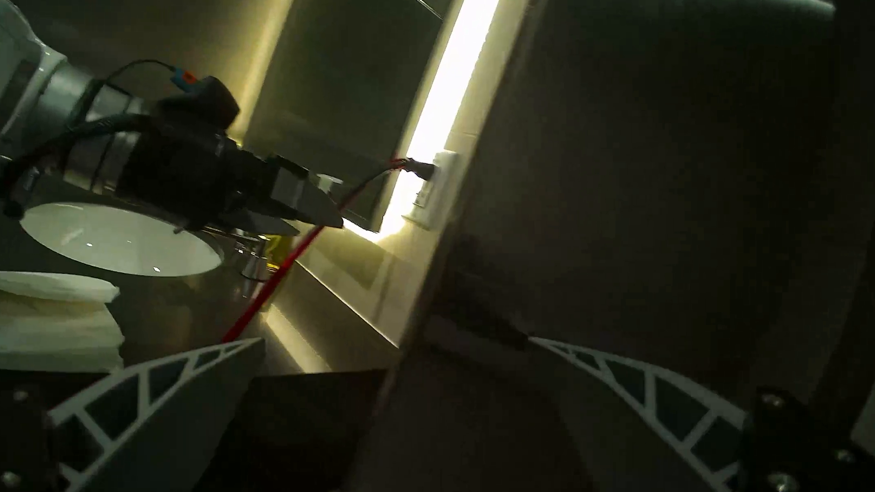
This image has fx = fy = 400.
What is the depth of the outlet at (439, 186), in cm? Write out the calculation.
Physical span ≈ 11.8 cm
Edges: (421, 226), (455, 152)
Apparent span = √((455 − 421)² + (226 − 152)²) = 81 px
Distance from the camera = focal length × physical span / apparent span = 400 × 11.8 / 81 = 58.3 cm
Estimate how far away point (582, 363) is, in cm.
9.0
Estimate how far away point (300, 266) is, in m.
0.817
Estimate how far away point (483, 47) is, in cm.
57.4
